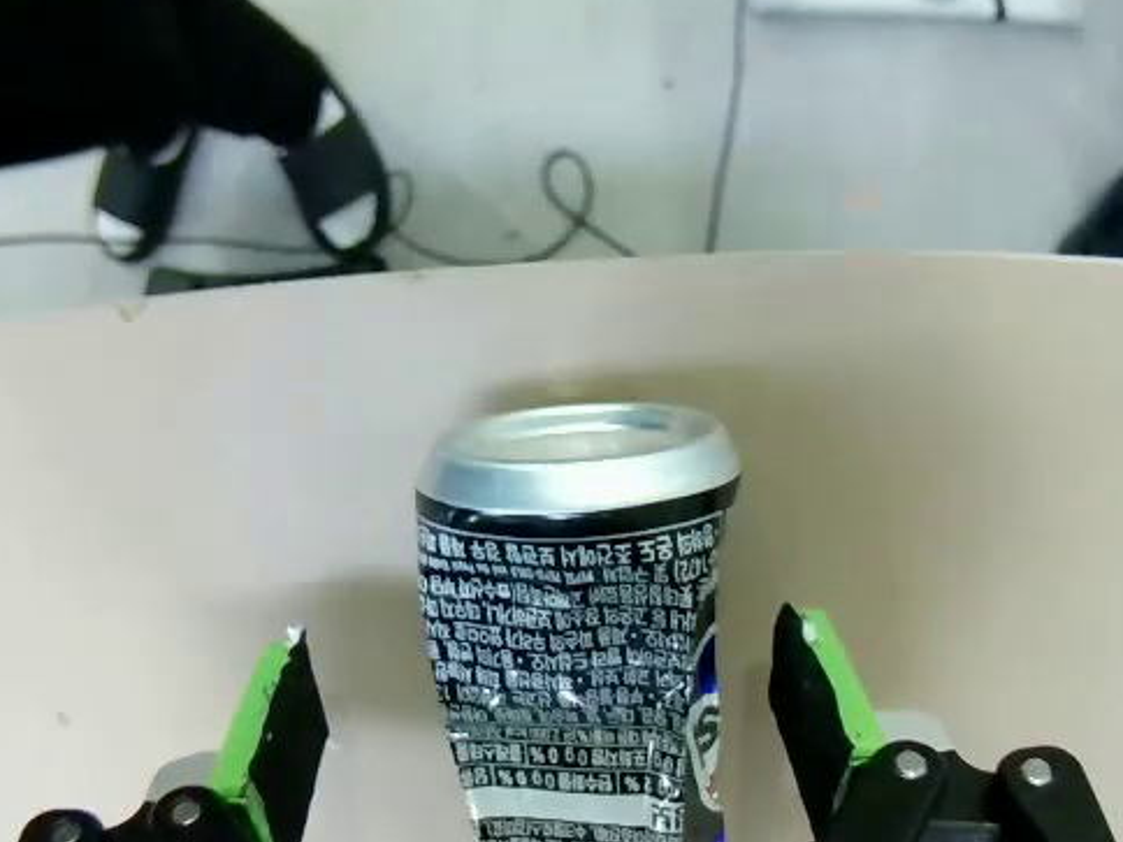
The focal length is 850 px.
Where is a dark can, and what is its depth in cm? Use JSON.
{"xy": [569, 520], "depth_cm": 11.2}
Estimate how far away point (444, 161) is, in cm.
97.5
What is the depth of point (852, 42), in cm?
90.5
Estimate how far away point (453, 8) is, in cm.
93.7
